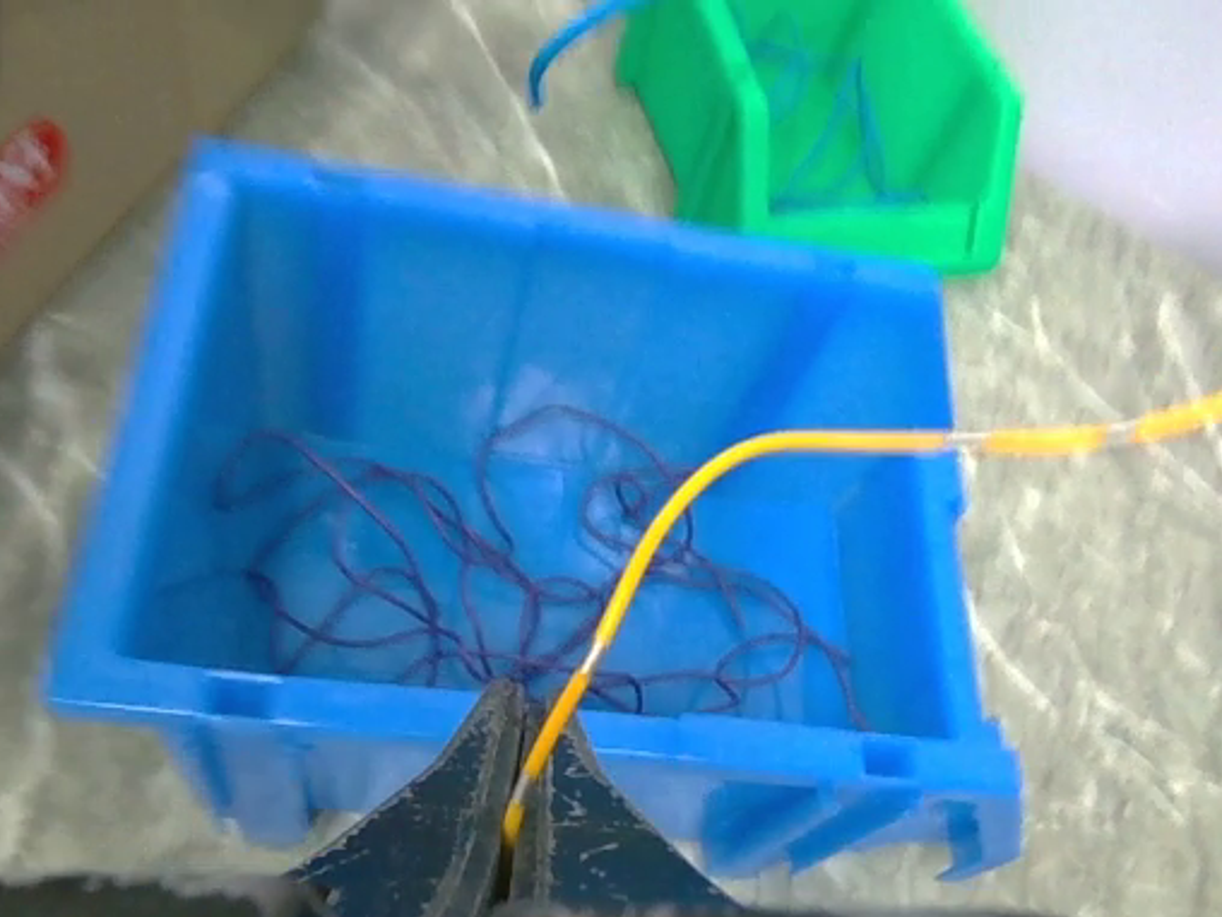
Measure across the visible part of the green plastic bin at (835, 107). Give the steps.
Physical span: about 14.5 cm
Edge pixels: (657, 137), (1018, 137)
Span in pixels = 1018 - 657 = 361 px
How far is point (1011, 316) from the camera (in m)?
0.46
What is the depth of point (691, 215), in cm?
42.8
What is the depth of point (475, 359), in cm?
31.8
